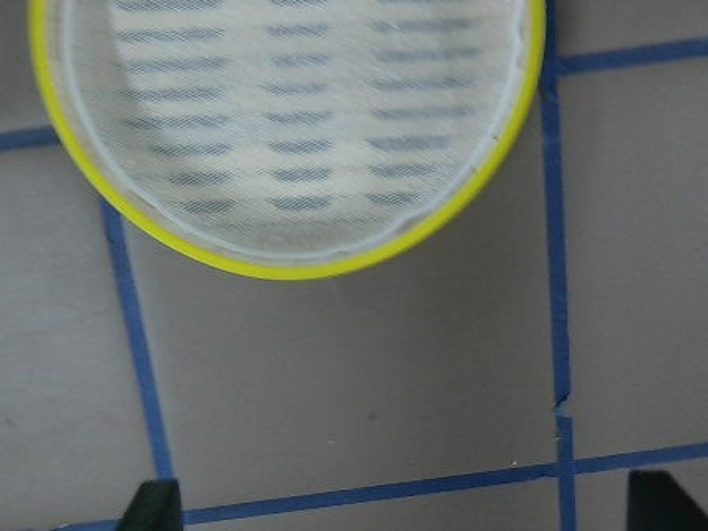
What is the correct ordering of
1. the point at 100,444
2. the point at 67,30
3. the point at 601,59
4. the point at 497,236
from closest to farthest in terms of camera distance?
the point at 67,30
the point at 601,59
the point at 497,236
the point at 100,444

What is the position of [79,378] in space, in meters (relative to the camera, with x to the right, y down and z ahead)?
(-0.157, 0.065, 0.423)

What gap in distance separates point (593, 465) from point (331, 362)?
172mm

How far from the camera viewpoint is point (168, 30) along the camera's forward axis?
34.3 cm

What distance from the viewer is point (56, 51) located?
1.073ft

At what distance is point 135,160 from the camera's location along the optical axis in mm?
360

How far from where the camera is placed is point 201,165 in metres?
0.364

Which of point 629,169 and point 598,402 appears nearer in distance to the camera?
point 629,169

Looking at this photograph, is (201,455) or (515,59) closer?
(515,59)

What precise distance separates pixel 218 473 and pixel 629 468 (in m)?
0.247

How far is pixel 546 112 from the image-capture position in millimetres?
386

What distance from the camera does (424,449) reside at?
1.457 ft

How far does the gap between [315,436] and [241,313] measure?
88 mm

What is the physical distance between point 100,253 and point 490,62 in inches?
9.07

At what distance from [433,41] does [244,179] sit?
0.115 m

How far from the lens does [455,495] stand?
0.454m

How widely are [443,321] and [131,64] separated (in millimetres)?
216

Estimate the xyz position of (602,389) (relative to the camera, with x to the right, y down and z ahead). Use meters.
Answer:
(0.145, 0.072, 0.436)

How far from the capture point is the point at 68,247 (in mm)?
400

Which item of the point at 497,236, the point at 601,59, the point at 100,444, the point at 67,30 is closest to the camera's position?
the point at 67,30

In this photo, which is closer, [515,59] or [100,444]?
[515,59]

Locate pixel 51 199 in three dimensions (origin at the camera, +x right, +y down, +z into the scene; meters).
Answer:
(-0.163, -0.035, 0.393)

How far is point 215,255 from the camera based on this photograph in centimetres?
34.9
